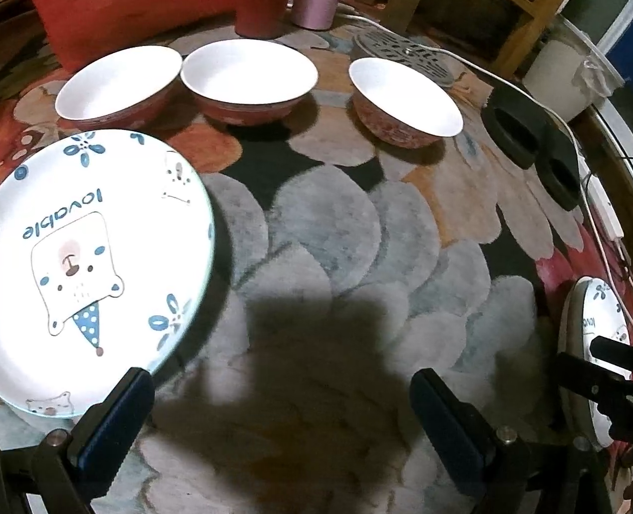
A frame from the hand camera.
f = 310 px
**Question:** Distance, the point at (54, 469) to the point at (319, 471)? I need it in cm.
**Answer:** They're about 14.9 cm apart.

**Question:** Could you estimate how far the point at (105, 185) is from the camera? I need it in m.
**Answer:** Roughly 0.178 m.

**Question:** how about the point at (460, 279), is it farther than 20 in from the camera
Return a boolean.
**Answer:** False

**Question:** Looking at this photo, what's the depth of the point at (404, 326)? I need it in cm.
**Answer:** Roughly 20.3 cm from the viewpoint.

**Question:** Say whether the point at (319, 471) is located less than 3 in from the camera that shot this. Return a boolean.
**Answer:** False

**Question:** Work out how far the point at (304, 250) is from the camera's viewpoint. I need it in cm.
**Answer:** The point at (304, 250) sits about 20.6 cm away.

